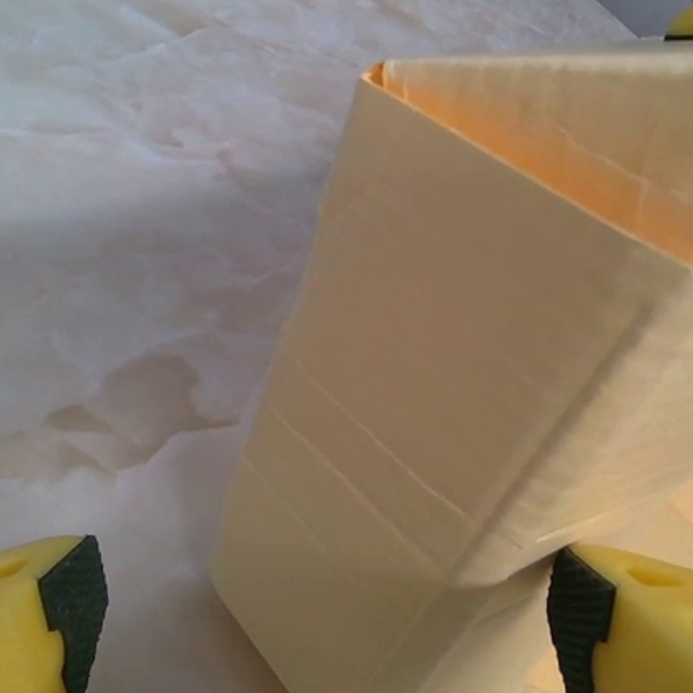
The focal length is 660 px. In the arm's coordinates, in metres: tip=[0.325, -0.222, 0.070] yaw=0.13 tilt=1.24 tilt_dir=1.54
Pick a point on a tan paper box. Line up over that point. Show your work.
Tan paper box: at (511, 361)
Where the gripper would land: (239, 648)
Error right in the picture ≈ 0.003 m
Error up in the picture ≈ 0.009 m
Picture right, in the arm's axes = (cos(yaw), sin(yaw)) = (cos(0.13), sin(0.13)) = (0.992, 0.130)
Picture up, in the arm's axes = (-sin(yaw), cos(yaw)) = (-0.130, 0.992)
Move = error right × picture right + error up × picture up = 0.003 × (0.992, 0.130) + 0.009 × (-0.130, 0.992) = (0.002, 0.009) m
Goal = tip + move = (0.325, -0.222) + (0.002, 0.009) = (0.327, -0.213) m
Distance to move = √(0.002² + 0.009²) = 0.009 m
Lined up already (within 0.02 m)? 0.009 < 0.02, so yes
